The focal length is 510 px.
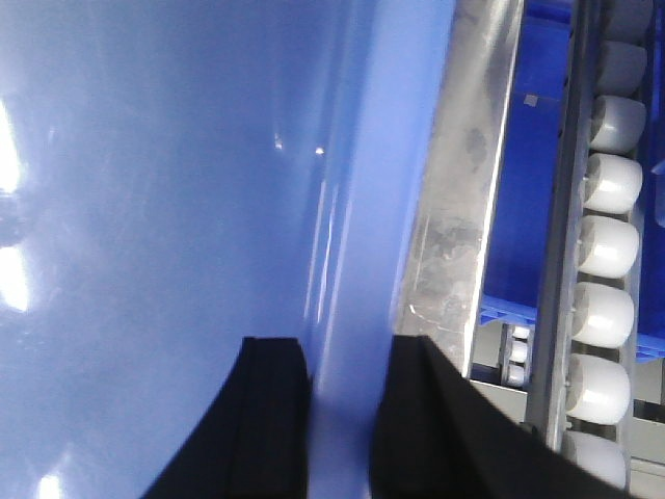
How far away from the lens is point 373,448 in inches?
3.32

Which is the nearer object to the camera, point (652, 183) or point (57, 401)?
point (57, 401)

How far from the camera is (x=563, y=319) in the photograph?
0.815 feet

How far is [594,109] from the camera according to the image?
0.278 meters

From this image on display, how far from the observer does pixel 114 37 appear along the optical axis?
20.6cm

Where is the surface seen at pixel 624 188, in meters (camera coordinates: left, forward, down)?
(-0.148, 0.262, -0.022)

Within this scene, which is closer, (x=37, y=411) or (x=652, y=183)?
(x=37, y=411)

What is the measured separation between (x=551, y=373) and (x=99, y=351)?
20.1cm

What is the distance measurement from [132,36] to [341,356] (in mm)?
170

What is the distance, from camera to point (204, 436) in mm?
77

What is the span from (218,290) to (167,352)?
1.19 inches

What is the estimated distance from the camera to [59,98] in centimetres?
20.4

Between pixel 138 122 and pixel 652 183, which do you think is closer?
pixel 138 122

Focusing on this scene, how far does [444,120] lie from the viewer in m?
0.232

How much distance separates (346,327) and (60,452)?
0.158 m

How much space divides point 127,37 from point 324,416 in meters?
0.177

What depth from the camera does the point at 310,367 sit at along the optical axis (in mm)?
99

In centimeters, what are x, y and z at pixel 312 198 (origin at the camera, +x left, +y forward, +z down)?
(0.8, 20.3, -1.4)

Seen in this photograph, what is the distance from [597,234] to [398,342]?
18.8cm

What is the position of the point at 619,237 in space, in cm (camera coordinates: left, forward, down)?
(-14.0, 25.1, 0.2)

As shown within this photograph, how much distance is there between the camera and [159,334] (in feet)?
0.653
